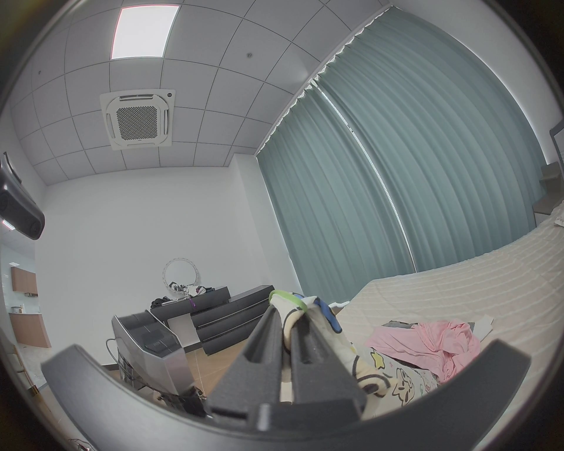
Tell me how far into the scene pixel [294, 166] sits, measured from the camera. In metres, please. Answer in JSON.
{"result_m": 2.12}
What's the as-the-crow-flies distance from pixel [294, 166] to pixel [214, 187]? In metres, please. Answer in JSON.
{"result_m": 1.50}
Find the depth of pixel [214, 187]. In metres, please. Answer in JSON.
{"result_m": 2.61}
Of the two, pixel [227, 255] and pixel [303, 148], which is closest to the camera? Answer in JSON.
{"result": "pixel [303, 148]"}
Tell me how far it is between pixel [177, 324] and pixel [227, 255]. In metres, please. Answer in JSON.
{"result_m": 1.25}
